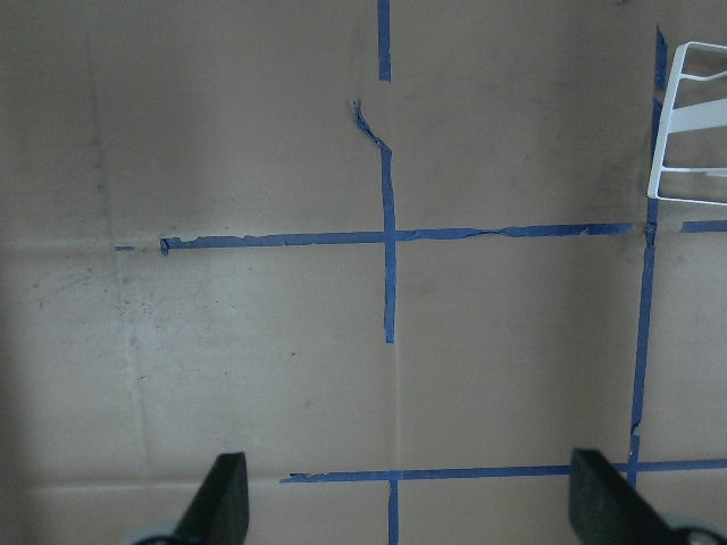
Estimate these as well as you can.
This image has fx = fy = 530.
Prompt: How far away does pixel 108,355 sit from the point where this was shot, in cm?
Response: 49.7 cm, roughly.

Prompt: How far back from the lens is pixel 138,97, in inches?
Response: Around 17.8 in.

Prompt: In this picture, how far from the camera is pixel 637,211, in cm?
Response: 47.5 cm.

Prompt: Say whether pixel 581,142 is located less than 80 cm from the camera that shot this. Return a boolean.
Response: true

